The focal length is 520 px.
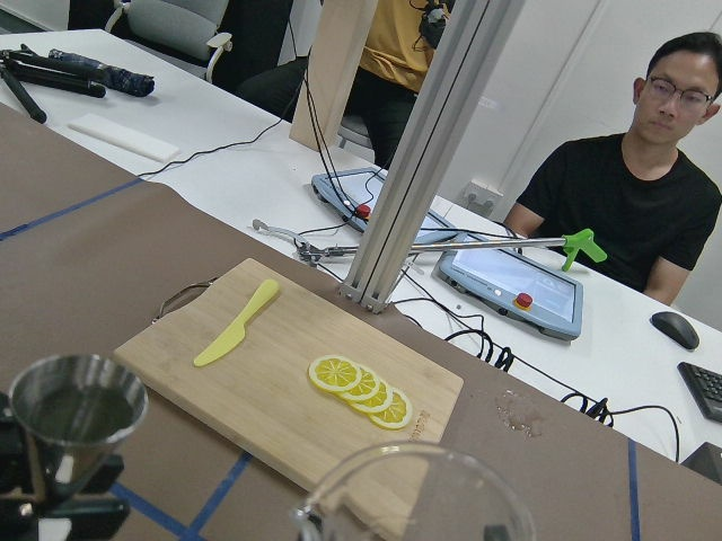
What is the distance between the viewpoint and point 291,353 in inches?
23.44

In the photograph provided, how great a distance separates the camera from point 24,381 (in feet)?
0.67

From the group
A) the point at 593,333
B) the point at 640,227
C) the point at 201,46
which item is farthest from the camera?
the point at 201,46

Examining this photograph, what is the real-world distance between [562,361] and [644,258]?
63.2 centimetres

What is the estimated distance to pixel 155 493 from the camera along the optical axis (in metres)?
0.44

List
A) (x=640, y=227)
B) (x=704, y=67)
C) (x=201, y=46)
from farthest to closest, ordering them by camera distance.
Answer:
1. (x=201, y=46)
2. (x=640, y=227)
3. (x=704, y=67)

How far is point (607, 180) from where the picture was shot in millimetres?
1386

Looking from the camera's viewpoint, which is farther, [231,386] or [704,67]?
[704,67]

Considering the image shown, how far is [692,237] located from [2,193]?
4.900 feet

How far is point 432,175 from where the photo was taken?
1.972 feet

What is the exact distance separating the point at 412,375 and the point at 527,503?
0.18 meters

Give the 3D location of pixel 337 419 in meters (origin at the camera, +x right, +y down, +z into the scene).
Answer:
(-0.025, 0.157, 0.543)

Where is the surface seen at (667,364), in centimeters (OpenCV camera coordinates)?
(62.1, 19.6, 106.1)

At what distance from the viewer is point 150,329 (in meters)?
0.56

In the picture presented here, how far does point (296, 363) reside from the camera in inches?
23.03

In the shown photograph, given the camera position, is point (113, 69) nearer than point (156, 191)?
No

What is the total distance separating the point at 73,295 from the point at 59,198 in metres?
0.20

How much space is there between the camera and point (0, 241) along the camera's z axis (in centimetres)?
61.5

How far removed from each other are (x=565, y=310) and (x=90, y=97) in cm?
114.6

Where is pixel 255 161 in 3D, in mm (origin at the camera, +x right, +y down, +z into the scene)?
(-246, -247, 1203)

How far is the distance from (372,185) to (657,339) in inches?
28.14

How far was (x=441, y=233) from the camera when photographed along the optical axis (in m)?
1.14

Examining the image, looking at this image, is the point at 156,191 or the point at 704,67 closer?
the point at 156,191
